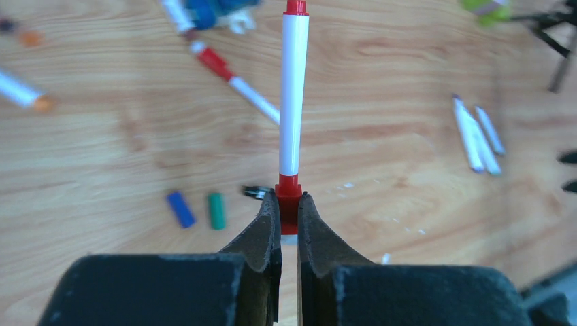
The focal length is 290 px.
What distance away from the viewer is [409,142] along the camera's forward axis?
13.94 inches

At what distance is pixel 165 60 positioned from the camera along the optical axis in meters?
0.238

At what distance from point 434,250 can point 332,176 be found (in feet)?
0.597

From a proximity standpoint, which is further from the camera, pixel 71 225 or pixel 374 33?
pixel 374 33

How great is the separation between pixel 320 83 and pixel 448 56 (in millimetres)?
205

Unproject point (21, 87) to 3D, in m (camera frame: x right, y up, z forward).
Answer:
(-0.182, 0.053, 0.194)

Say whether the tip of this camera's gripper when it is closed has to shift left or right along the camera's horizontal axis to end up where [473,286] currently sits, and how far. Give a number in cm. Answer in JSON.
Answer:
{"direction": "right", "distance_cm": 2.2}

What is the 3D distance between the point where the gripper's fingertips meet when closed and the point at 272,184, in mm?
130

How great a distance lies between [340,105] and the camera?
1.023 feet

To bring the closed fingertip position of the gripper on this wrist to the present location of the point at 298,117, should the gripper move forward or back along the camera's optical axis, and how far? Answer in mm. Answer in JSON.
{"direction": "back", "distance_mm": 27}

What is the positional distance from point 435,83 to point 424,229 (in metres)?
0.186

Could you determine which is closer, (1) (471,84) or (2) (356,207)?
(2) (356,207)

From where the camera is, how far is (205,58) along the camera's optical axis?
24.5cm

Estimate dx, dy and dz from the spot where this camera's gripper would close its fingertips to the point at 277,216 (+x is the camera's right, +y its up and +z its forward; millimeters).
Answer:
(-5, -2, -38)

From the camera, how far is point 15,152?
0.198 metres

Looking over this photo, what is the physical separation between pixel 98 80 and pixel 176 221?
123mm

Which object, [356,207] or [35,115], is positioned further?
[356,207]

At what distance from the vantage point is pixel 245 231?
9.5 cm

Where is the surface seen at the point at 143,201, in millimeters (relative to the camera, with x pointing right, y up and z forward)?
(-119, -28, 231)

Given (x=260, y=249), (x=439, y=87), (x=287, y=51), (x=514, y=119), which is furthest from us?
(x=514, y=119)

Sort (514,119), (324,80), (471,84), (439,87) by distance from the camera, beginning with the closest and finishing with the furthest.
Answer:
(324,80) < (439,87) < (471,84) < (514,119)

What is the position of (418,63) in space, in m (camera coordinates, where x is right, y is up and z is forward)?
(0.153, 0.126, 0.361)

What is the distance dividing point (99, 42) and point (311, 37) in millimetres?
186

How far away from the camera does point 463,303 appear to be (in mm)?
32

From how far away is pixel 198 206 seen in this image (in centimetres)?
24.9

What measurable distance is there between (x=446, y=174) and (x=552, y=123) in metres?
0.282

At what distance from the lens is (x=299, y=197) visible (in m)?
0.133
